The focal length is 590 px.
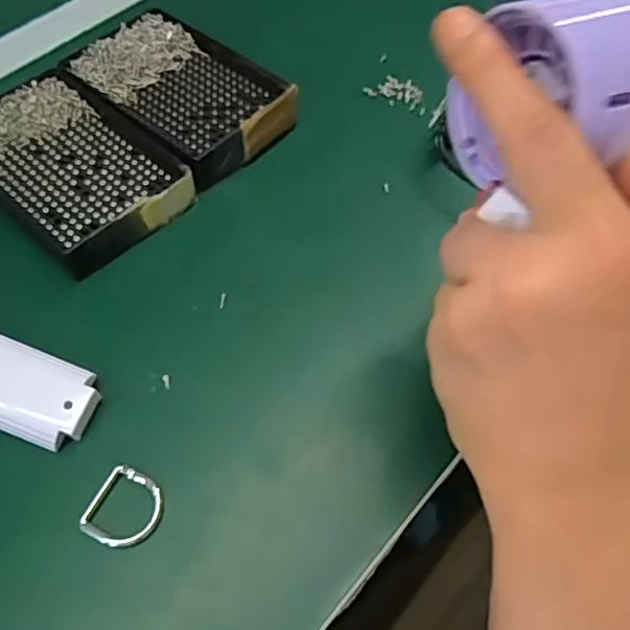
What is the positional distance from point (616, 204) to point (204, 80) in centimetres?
29.7

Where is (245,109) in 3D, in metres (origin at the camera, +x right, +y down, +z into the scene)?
(-0.046, -0.131, 0.386)

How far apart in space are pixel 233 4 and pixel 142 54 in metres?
0.157

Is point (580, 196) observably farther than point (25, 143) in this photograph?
No

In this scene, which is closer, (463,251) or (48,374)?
(463,251)

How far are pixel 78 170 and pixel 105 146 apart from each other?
0.98 inches

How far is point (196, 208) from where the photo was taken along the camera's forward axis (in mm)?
362

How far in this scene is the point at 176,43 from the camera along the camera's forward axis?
412 millimetres

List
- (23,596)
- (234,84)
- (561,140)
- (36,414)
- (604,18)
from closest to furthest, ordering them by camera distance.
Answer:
(561,140)
(604,18)
(36,414)
(23,596)
(234,84)

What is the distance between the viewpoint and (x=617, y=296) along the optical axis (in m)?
0.187

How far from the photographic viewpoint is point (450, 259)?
229 millimetres

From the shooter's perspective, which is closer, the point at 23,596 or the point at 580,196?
the point at 580,196

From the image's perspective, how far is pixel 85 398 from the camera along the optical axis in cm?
26.7

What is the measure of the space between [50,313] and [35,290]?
21 millimetres

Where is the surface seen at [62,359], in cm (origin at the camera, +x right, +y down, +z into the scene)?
(-12.5, 2.2, 28.2)

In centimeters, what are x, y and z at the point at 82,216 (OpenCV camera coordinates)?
(-13.2, -5.5, 33.0)

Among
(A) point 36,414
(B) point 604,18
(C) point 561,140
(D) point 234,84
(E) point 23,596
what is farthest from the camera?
(D) point 234,84

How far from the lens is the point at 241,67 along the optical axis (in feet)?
1.344

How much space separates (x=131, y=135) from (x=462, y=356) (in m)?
0.257

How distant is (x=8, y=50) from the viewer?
1.419 ft

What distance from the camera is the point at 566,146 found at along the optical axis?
0.606 ft

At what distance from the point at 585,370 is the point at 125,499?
7.59 inches

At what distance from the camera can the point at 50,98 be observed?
1.222 ft
